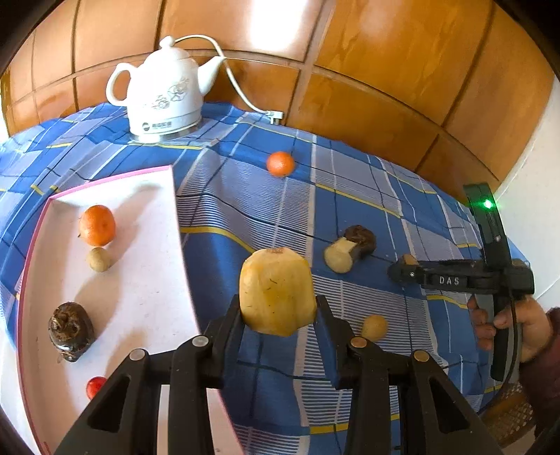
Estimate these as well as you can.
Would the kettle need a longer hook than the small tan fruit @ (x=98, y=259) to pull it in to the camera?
yes

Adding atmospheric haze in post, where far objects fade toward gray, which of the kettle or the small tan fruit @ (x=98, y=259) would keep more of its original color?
the small tan fruit

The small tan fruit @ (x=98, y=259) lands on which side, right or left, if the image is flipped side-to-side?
right

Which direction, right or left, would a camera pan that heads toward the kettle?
left

